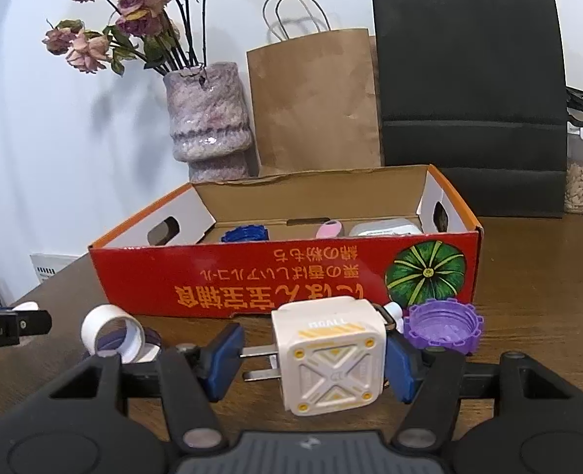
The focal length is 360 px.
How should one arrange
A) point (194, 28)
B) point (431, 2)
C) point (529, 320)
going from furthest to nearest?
point (194, 28) → point (431, 2) → point (529, 320)

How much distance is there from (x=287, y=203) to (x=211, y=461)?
1.482 ft

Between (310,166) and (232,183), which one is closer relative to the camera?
(232,183)

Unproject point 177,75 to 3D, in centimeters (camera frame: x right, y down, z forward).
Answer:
(-17.7, -24.6, 50.2)

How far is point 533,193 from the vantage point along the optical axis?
15.94 inches

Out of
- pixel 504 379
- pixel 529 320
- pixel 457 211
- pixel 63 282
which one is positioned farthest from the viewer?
pixel 63 282

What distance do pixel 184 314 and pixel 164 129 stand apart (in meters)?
0.518

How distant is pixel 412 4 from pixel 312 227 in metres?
0.332

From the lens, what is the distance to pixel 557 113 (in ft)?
1.176

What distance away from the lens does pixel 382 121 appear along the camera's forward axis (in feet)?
1.488

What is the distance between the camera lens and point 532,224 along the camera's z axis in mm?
396

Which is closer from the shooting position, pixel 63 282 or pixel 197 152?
pixel 63 282

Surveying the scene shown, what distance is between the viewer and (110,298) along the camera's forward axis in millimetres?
323

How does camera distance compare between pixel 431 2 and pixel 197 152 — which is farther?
pixel 197 152

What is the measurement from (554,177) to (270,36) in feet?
1.643

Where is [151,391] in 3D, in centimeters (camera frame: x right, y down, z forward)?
(-3.8, 4.0, 8.6)

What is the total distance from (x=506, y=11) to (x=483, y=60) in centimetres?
8.0

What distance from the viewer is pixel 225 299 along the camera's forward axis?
290 millimetres

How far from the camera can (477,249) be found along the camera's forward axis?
0.763ft

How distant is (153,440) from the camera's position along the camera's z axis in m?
0.052

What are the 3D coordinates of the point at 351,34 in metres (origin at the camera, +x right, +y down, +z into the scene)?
(0.084, -0.298, 0.471)

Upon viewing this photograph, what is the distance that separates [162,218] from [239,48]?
0.360 metres

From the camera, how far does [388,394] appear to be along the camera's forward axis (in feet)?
0.655
